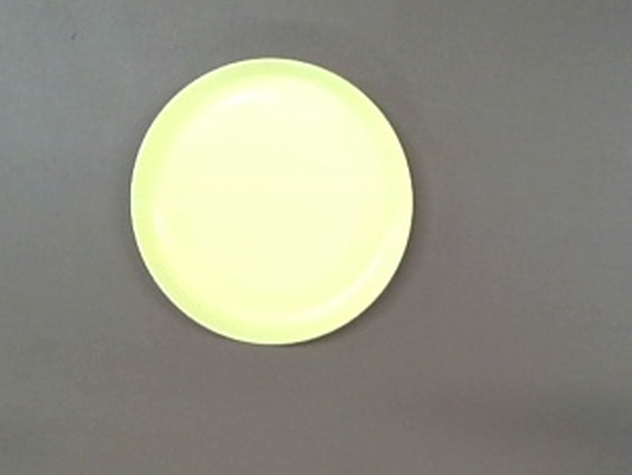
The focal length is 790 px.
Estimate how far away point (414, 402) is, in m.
0.548
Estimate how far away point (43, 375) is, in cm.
55.2
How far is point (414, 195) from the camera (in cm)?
52.9
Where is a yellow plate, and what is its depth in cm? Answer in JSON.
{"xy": [268, 185], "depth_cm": 52.5}
